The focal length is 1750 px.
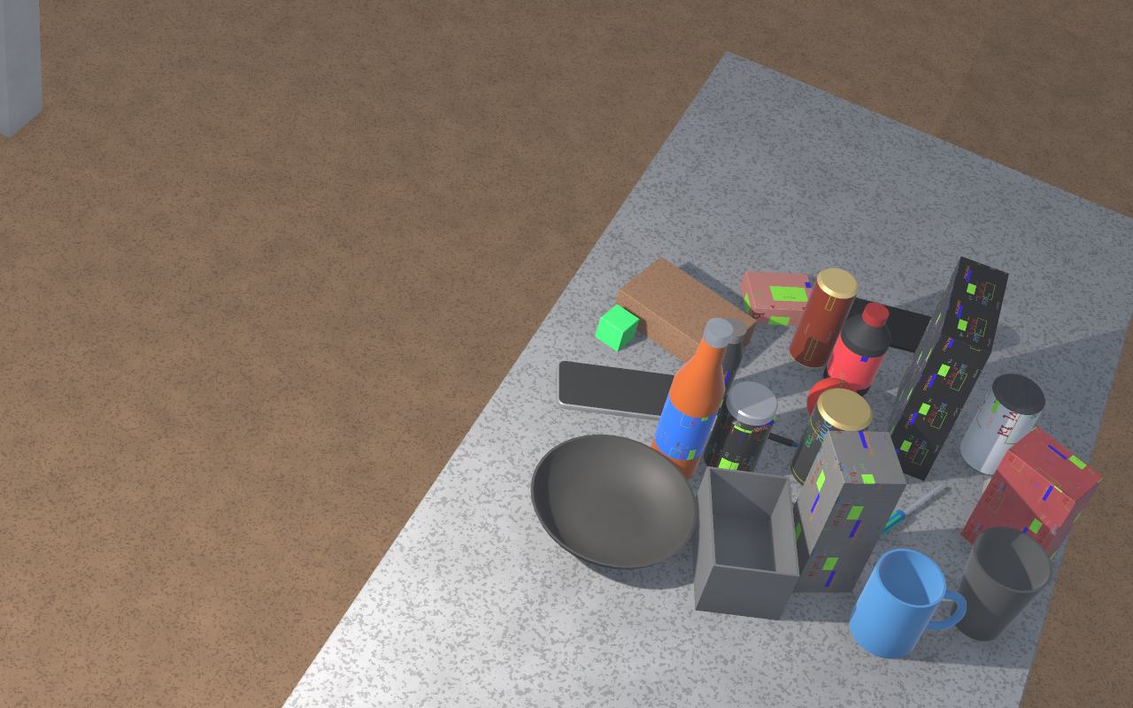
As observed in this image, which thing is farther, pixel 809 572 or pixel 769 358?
pixel 769 358

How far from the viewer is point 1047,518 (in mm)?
1973

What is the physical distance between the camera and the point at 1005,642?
6.505 ft

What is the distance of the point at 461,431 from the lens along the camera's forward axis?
3144 millimetres

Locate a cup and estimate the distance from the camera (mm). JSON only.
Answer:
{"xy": [1008, 568], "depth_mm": 1980}

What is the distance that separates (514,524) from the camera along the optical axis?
196.7cm

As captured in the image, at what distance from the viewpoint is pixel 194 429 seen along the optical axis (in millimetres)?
3032

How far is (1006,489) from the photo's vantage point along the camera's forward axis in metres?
1.999

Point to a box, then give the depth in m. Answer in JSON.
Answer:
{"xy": [676, 308], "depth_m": 2.199}

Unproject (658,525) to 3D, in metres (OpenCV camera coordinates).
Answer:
(0.106, 0.196, 1.995)

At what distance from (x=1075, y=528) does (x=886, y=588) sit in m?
1.423

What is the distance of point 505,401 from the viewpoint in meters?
2.094

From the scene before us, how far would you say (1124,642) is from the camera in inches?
121.84

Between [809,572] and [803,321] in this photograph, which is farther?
[803,321]

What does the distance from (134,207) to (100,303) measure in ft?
0.889

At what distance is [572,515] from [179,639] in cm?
100.4

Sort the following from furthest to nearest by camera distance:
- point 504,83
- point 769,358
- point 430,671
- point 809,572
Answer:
point 504,83, point 769,358, point 809,572, point 430,671

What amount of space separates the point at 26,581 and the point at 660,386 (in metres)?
1.187

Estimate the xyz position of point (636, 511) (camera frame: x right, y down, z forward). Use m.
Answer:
(0.081, 0.181, 2.009)
